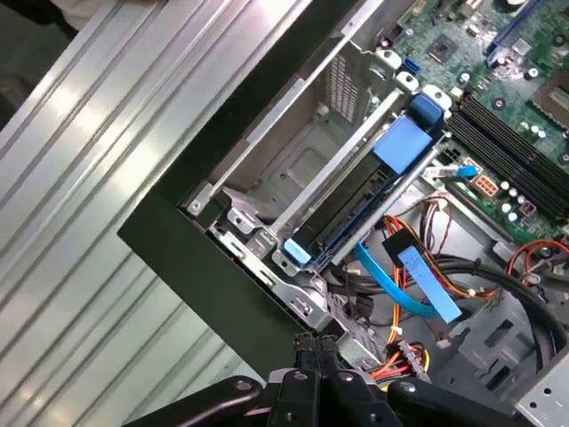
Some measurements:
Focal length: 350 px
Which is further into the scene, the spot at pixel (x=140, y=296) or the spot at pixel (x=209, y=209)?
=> The spot at pixel (x=140, y=296).
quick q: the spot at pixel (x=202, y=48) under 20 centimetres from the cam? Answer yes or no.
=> No.
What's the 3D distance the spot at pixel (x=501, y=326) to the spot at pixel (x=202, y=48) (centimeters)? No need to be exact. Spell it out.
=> Thirty-nine centimetres.
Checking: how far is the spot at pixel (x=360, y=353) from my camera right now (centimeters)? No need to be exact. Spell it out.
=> Nineteen centimetres.
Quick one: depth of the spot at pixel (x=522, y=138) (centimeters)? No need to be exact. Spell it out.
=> Thirty-one centimetres.
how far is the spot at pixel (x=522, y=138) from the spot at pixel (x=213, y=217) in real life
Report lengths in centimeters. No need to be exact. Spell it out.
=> Twenty-nine centimetres.
